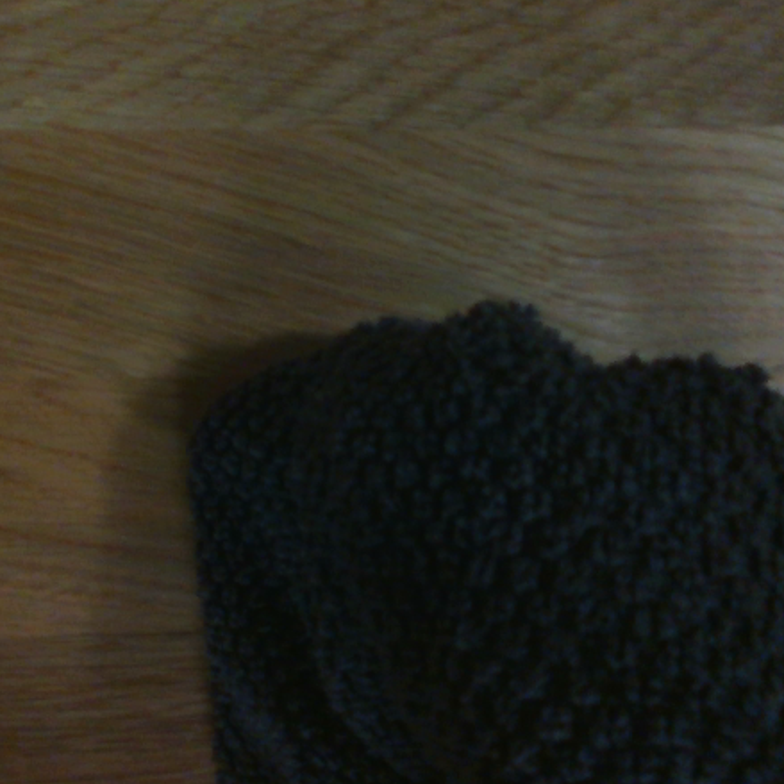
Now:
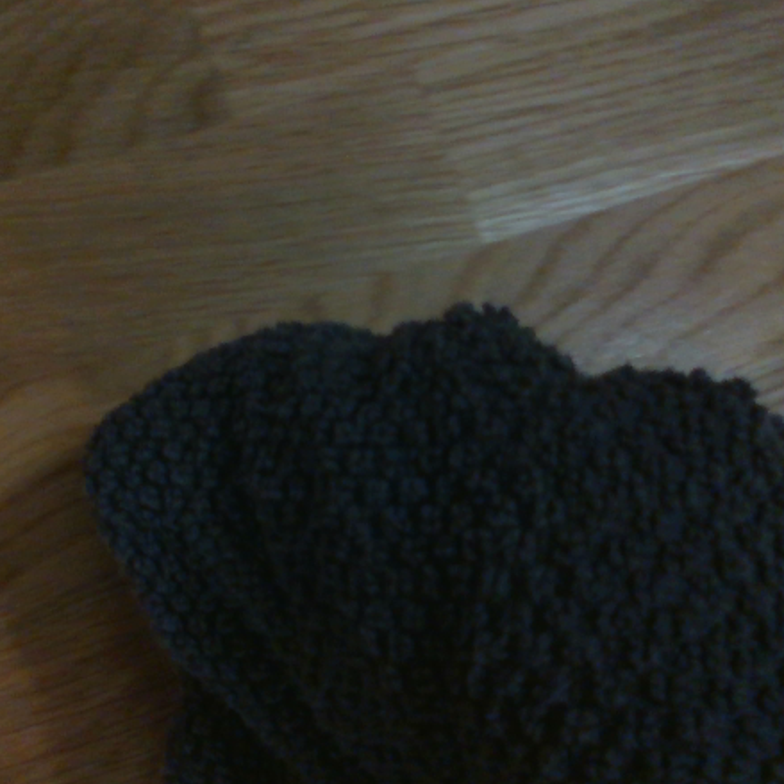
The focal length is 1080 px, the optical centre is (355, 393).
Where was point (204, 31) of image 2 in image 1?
out of view
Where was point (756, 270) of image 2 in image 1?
out of view
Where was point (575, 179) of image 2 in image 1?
out of view
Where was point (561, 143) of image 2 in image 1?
out of view
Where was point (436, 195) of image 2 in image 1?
out of view
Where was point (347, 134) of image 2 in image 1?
out of view
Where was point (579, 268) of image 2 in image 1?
out of view
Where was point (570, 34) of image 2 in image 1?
out of view
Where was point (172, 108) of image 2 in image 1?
out of view
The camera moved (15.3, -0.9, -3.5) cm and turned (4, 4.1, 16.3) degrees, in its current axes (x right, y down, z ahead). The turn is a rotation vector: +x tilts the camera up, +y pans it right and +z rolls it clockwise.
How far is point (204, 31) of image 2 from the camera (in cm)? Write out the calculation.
Same point in image 1: out of view, so can't triangulate
Depth by eye: about 29.2 cm
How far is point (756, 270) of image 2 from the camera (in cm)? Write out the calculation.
Same point in image 1: out of view, so can't triangulate
Depth by eye: about 29.5 cm
